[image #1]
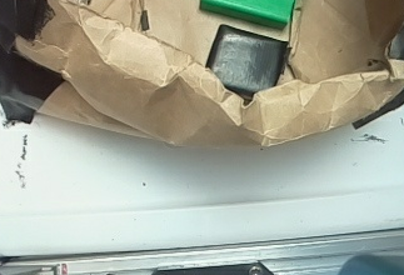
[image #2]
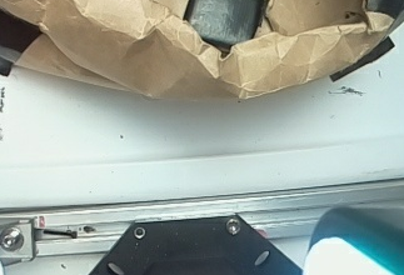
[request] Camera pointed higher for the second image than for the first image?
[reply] no
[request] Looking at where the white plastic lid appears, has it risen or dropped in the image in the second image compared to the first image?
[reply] risen
